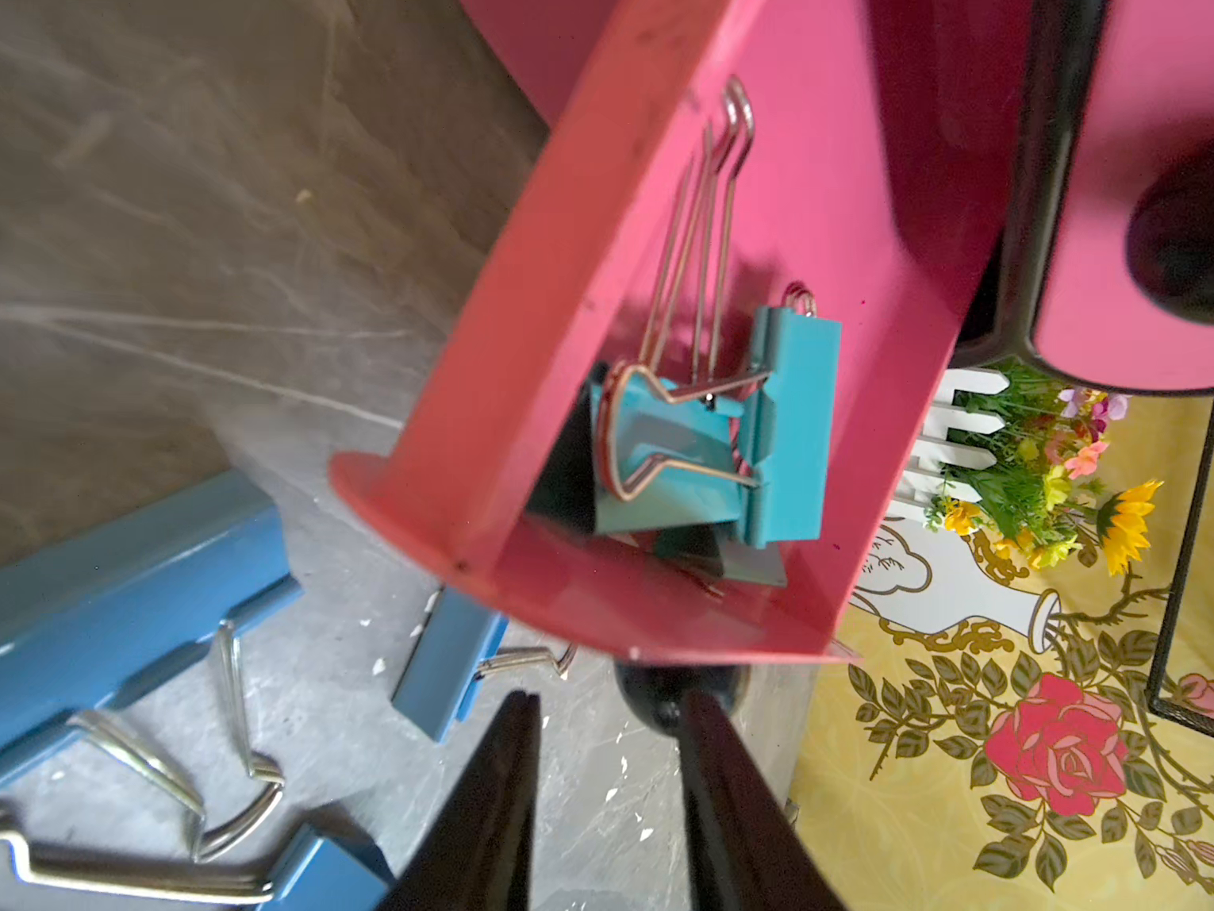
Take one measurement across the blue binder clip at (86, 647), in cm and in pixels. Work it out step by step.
Actual span: about 2.8 cm
Opposite edges: (43, 550), (114, 709)
Span in pixels = sqrt((114 - 43)^2 + (709 - 550)^2) = 174 px
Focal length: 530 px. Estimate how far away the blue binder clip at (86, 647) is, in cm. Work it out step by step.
Distance = focal length * actual span / span in pixels = 530 * 2.8 / 174 = 8.5 cm
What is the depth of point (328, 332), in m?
0.12
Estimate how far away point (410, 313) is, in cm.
13.7
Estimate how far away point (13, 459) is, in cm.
8.6
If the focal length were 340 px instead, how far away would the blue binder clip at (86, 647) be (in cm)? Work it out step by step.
Distance = focal length * actual span / span in pixels = 340 * 2.8 / 174 = 5.5 cm
